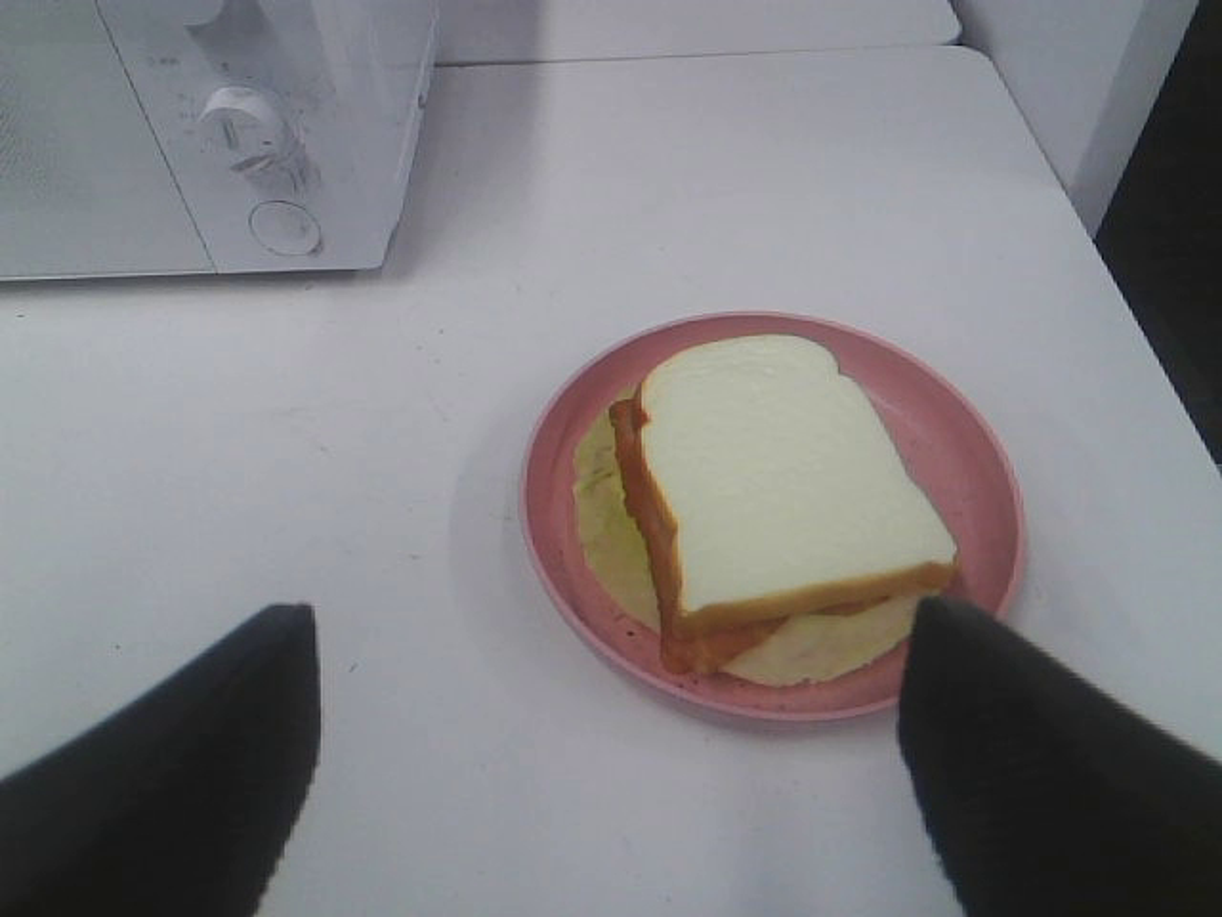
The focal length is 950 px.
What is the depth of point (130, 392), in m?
0.495
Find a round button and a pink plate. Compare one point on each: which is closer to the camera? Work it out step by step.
Round button: at (287, 230), depth: about 50.4 cm
Pink plate: at (951, 453), depth: about 43.2 cm
Compare the depths: 43.2 < 50.4
Closer: pink plate
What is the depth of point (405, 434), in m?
0.468
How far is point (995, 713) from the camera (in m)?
0.096
